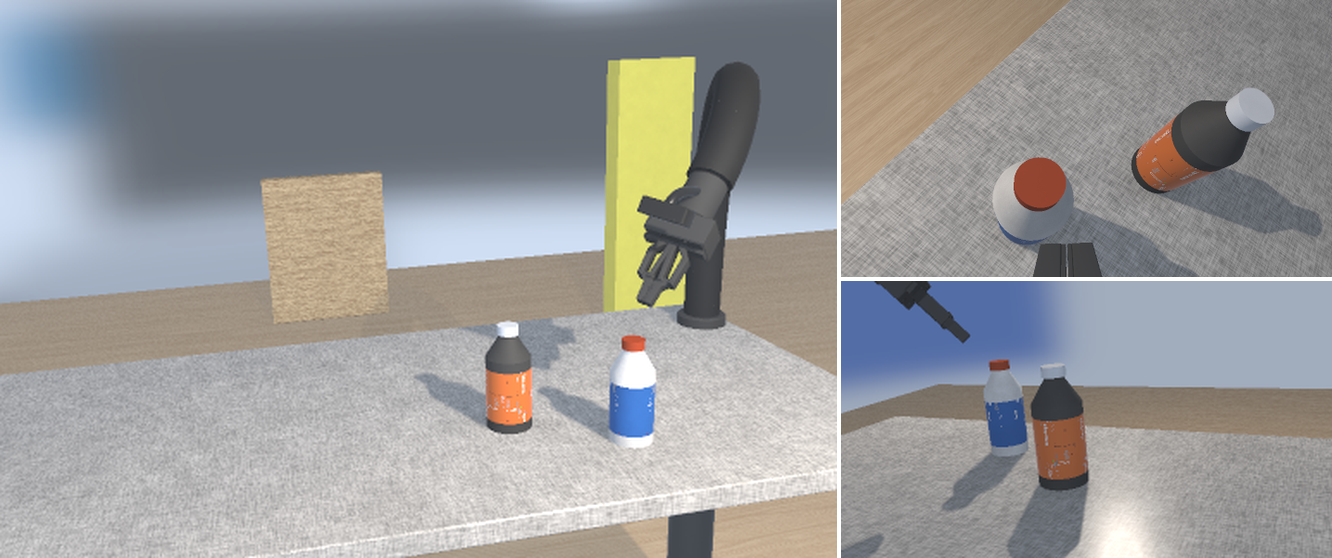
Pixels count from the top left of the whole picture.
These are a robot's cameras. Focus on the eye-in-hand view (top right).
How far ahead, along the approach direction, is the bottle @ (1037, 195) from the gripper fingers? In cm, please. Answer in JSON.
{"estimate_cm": 5}
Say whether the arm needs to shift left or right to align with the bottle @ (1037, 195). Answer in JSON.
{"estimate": "left"}
